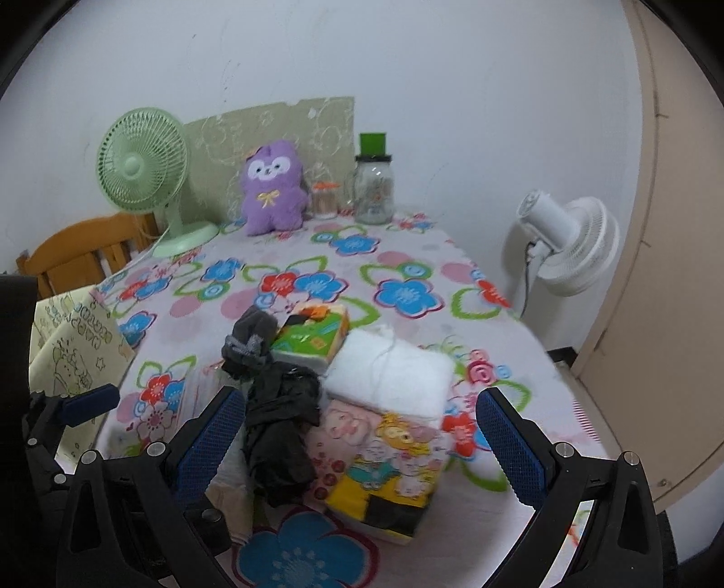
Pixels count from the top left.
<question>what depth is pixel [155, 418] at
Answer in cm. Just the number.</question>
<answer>18.0</answer>
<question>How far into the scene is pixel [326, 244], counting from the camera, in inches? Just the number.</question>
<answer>18.1</answer>
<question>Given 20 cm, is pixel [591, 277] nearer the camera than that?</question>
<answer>no</answer>
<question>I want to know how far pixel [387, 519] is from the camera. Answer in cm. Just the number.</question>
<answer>11.2</answer>
